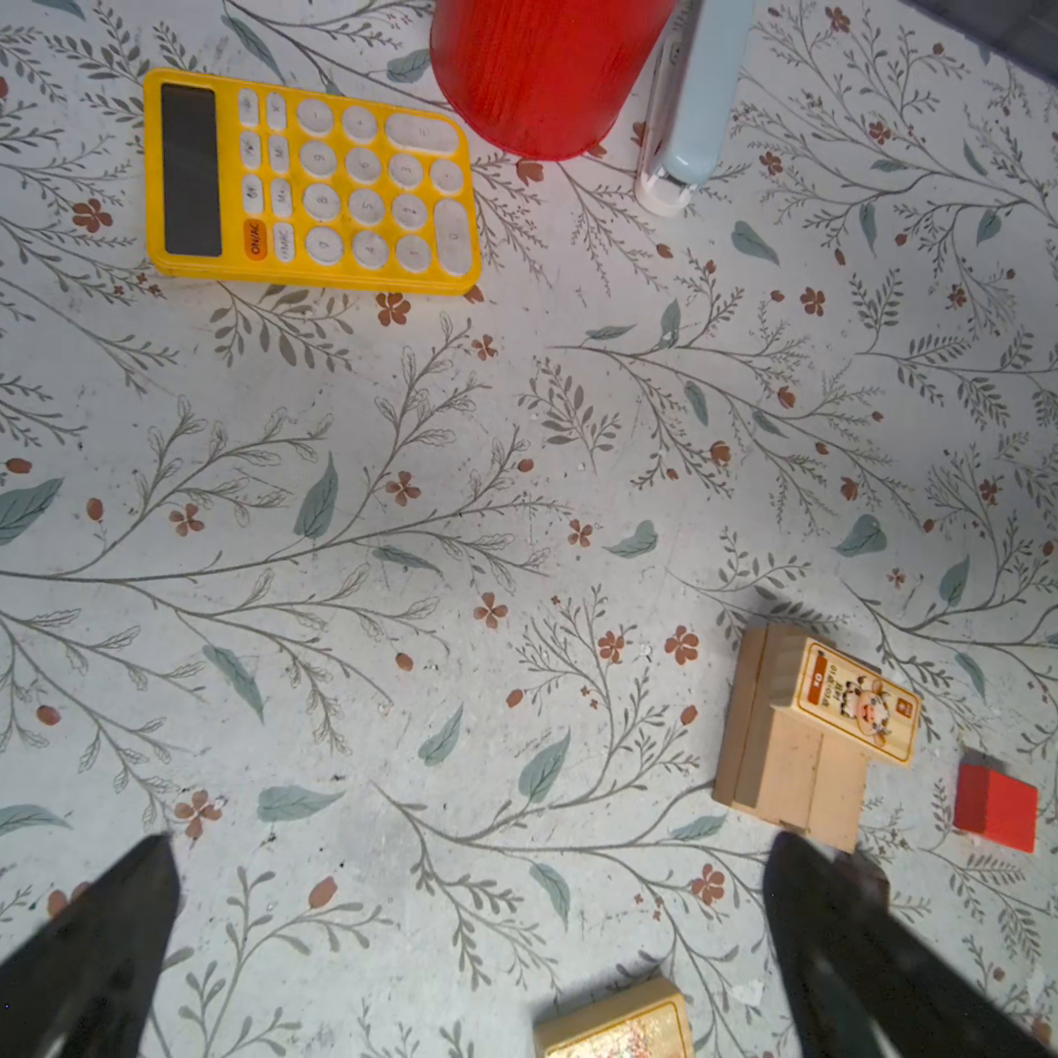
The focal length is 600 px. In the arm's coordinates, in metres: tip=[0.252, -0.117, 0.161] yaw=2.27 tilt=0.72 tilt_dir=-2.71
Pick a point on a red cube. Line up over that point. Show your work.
Red cube: at (994, 799)
Going straight down, the gripper lands at: (376, 755)
Offset right in the image ≈ 0.293 m
Offset up in the image ≈ -0.026 m
Image right, in the arm's axes = (cos(yaw), sin(yaw)) = (cos(2.27), sin(2.27)) = (-0.644, 0.765)
Image up, in the arm's axes = (-sin(yaw), cos(yaw)) = (-0.765, -0.644)
Move = offset right · image right + offset up · image up = 0.293 · (-0.644, 0.765) + (-0.026) · (-0.765, -0.644) = (-0.169, 0.241) m
Goal = tip + move = (0.252, -0.117) + (-0.169, 0.241) = (0.083, 0.124) m
Distance to move = √((-0.169)² + 0.241²) = 0.294 m
Lined up before moving (within 0.02 m)? 0.294 ≥ 0.02, so no
